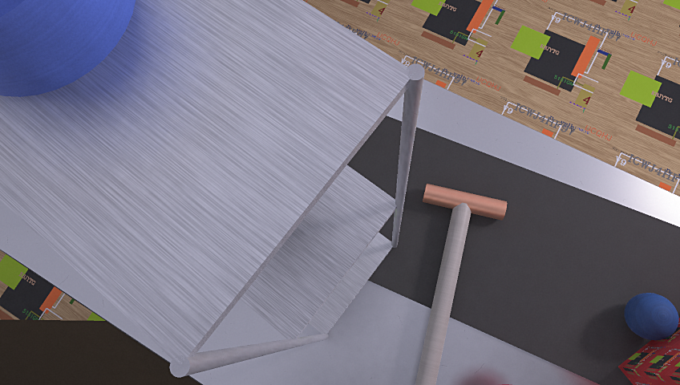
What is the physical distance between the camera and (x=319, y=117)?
0.213 metres

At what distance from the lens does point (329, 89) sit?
0.216 m

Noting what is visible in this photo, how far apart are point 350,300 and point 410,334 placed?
0.301ft

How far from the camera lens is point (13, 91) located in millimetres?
224

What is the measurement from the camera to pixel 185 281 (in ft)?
0.654

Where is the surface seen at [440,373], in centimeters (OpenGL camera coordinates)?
(13.1, -23.5, -63.7)

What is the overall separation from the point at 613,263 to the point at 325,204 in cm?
43.5

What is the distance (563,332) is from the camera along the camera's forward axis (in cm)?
63.4

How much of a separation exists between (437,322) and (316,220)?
271 millimetres

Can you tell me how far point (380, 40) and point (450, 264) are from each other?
4.133 ft

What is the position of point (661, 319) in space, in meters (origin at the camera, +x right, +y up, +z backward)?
(0.379, -0.150, -0.576)

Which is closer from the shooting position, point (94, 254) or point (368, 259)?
point (94, 254)

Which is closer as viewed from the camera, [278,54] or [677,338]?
[278,54]

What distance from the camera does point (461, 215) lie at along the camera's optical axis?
66.0cm

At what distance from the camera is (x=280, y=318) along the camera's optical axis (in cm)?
42.8

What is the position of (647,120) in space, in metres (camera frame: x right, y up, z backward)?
(0.989, 0.231, -1.573)

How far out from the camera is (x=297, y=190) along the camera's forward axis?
0.673 feet

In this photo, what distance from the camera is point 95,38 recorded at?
22.0cm

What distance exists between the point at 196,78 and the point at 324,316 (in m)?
0.489

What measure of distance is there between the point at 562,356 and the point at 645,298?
123mm
